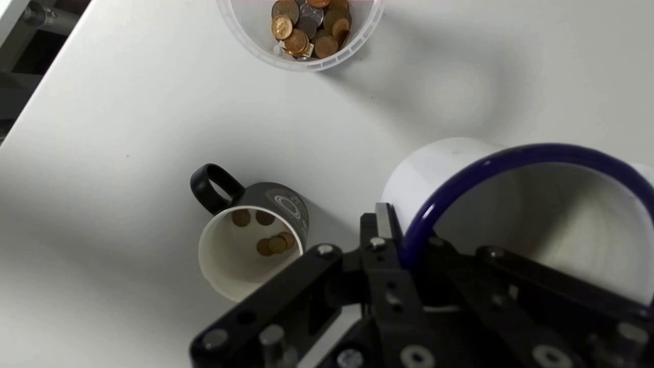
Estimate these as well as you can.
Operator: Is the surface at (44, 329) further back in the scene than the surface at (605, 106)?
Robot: yes
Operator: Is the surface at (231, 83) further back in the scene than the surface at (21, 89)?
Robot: no
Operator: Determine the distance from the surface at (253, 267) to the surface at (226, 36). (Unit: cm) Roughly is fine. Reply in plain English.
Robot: About 23 centimetres apart.
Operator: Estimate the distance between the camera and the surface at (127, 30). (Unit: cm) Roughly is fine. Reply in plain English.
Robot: The depth is 34 centimetres.
